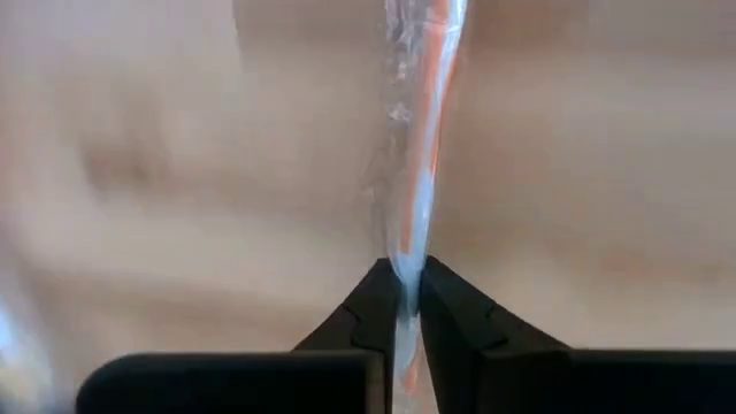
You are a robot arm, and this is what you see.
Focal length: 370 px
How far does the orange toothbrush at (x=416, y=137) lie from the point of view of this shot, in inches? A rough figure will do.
Approximately 4 inches
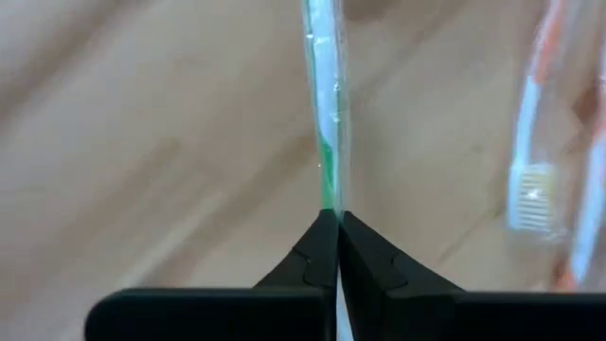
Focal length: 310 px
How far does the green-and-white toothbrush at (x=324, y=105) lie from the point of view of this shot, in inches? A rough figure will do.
Approximately 5 inches
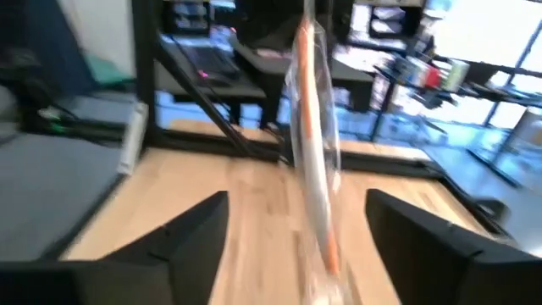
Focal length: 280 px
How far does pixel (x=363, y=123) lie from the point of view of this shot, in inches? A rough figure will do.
Approximately 130 inches
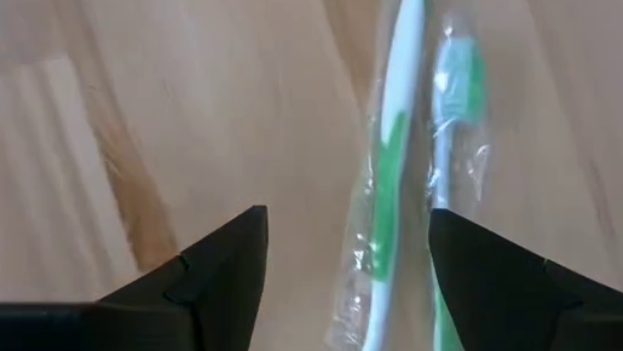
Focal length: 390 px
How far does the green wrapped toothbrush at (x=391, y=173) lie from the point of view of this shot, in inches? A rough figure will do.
Approximately 6 inches
